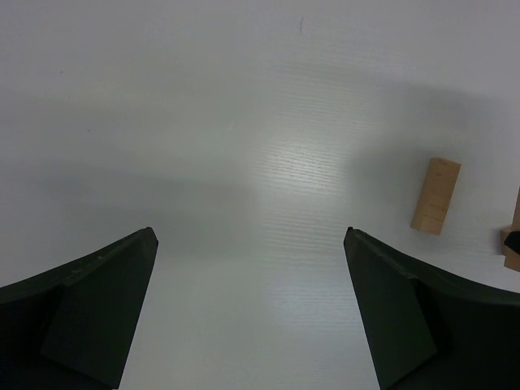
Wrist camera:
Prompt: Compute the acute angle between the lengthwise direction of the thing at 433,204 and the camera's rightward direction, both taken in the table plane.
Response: 75 deg

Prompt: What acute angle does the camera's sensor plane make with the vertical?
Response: 81 deg

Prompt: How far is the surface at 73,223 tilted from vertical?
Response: 90 deg

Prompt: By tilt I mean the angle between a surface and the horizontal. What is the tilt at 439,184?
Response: 2 deg

